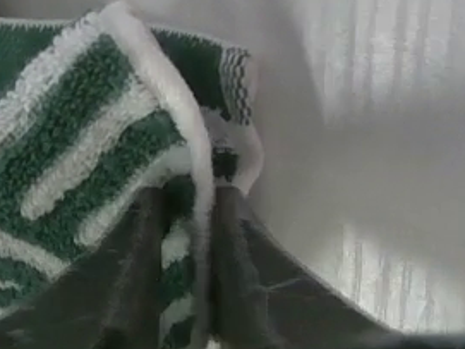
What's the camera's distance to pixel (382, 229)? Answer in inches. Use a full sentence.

Relative to the camera, pixel (382, 229) sits at a depth of 6.0 in.

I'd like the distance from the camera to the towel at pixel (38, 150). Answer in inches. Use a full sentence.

Measured from the camera, the towel at pixel (38, 150) is 5.4 in away.

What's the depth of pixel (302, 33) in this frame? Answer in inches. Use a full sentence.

Pixel (302, 33) has a depth from the camera of 5.8 in.

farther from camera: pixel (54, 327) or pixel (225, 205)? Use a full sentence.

Of pixel (54, 327) and pixel (225, 205), the more distant from the viewpoint is pixel (225, 205).

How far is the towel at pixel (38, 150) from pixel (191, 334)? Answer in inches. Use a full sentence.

Measured point to point, the towel at pixel (38, 150) and pixel (191, 334) are 1.8 in apart.

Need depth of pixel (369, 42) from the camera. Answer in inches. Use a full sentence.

The estimated depth of pixel (369, 42) from the camera is 5.6 in.

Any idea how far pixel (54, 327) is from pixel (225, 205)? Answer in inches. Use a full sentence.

Between pixel (54, 327) and pixel (225, 205), the distance is 2.2 in.

